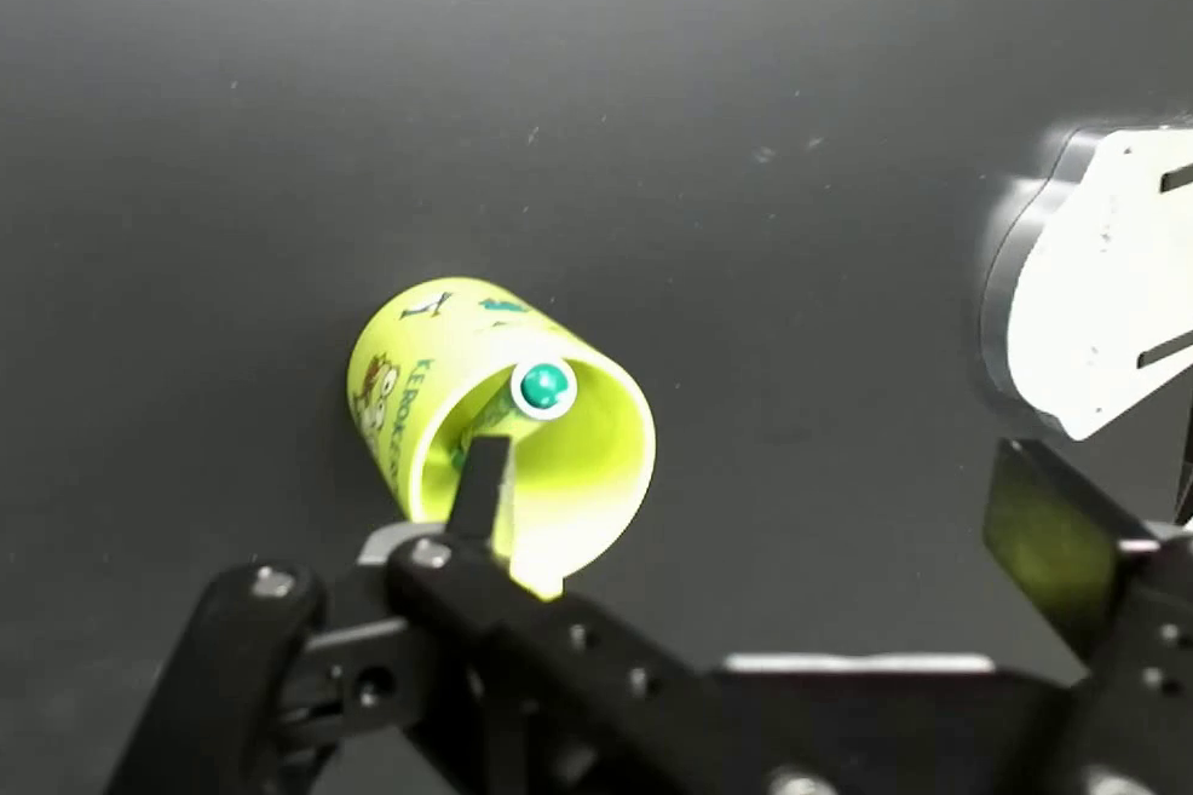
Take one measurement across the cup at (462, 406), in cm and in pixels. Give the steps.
Real size: about 12.1 cm
Edge pixels: (359, 338), (631, 519)
Apparent size = sqrt((631 - 359)^2 + (519 - 338)^2) = 327 px
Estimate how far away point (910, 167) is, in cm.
44.1
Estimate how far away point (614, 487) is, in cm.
31.4
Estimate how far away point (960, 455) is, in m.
0.54
